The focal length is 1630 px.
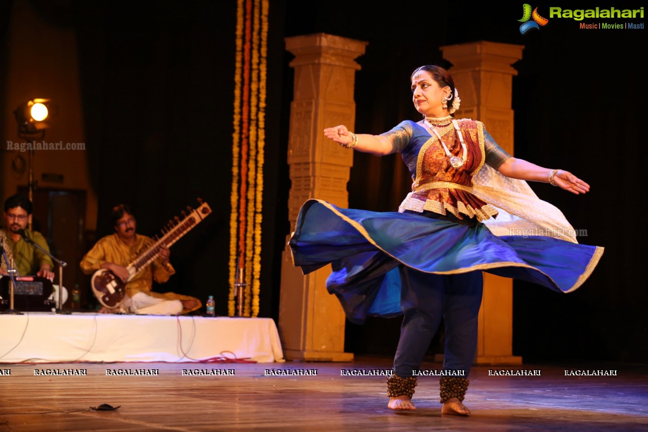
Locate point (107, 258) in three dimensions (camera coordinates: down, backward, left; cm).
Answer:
(34, -1296, 171)

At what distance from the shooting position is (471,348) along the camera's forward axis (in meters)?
6.47

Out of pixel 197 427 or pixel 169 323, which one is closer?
pixel 197 427

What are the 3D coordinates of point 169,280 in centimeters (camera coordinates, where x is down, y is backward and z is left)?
(58, -1462, 138)

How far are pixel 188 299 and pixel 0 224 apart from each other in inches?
67.9

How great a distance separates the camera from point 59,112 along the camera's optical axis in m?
14.3

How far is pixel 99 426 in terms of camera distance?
498 cm

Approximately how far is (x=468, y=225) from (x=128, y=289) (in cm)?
694

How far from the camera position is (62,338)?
1101 cm

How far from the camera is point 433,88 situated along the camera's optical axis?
266 inches

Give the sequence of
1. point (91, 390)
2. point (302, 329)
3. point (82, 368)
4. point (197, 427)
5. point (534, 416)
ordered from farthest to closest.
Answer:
point (302, 329) > point (82, 368) > point (91, 390) > point (534, 416) > point (197, 427)

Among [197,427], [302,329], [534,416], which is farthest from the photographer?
[302,329]

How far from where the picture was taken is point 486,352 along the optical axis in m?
13.4

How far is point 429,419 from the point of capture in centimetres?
585

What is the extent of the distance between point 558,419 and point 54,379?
10.8 ft

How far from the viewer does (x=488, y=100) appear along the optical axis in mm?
13499

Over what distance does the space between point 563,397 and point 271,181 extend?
6750mm

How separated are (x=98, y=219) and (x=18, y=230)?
206cm

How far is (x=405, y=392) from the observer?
6.43 meters

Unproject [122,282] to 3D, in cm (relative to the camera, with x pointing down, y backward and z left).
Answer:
(52, -1279, 157)

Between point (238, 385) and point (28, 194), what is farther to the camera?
point (28, 194)

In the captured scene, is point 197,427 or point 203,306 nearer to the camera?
point 197,427

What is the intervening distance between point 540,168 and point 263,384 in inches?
95.3
